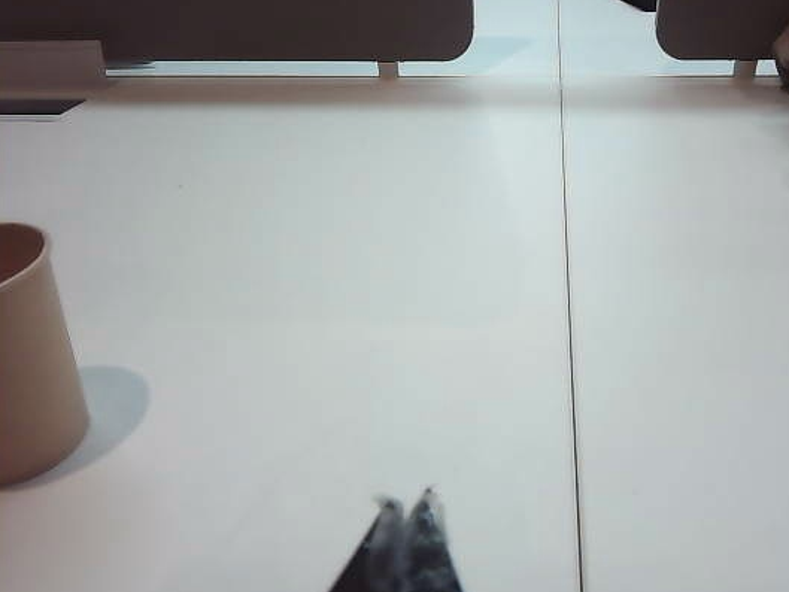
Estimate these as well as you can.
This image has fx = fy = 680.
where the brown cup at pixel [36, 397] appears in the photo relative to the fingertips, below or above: above
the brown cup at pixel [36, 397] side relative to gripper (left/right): left
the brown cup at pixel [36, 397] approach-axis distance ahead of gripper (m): 0.137
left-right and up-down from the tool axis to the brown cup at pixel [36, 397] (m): left by 0.172 / down by 0.116
